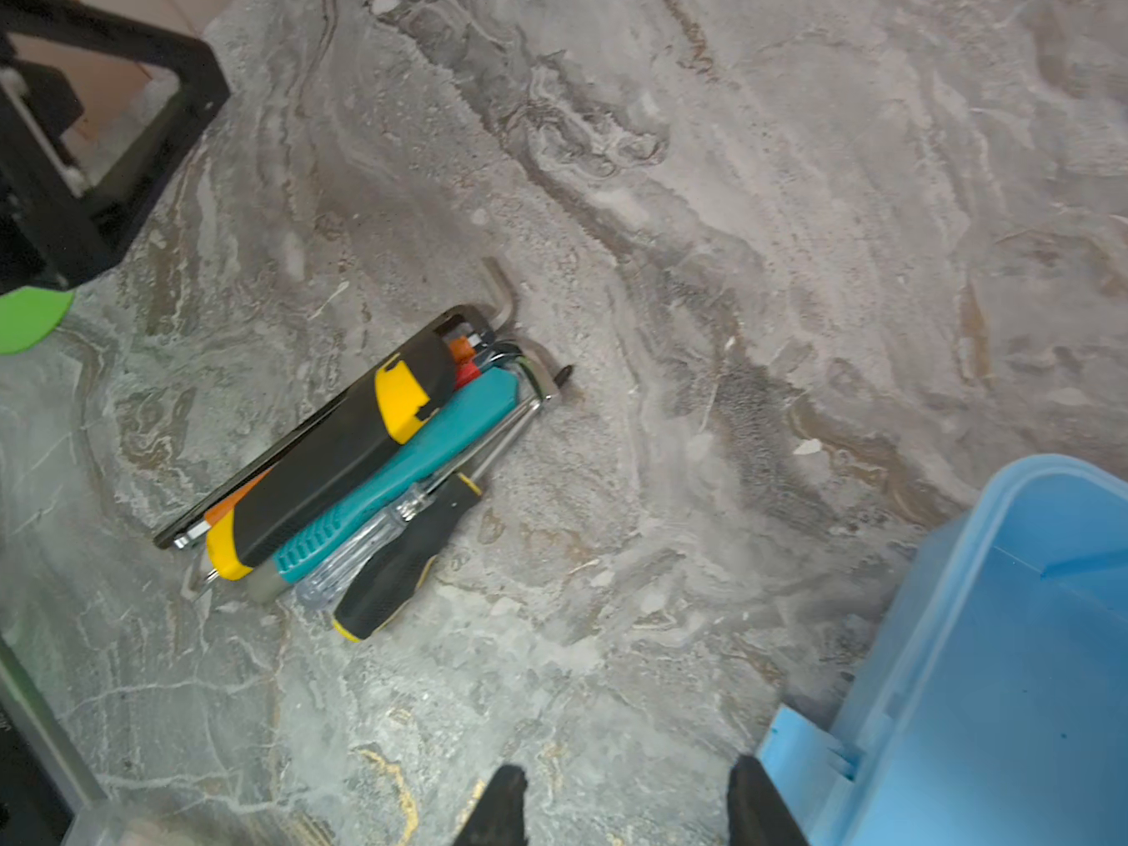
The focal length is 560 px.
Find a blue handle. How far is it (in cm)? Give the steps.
Location: (483, 400)
Endpoints: (278, 570), (516, 375)
Span in pixels = √((516 - 278)² + (570 - 375)²) = 308 px
True span ≈ 14.4 cm
Distance from the camera = focal length · true span / span in pixels = 560 · 14.4 / 308 = 26.2 cm
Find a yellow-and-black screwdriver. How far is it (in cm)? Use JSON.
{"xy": [395, 571], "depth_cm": 25.1}
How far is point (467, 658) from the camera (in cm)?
26.0
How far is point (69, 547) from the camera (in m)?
0.302
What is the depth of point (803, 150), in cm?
30.3
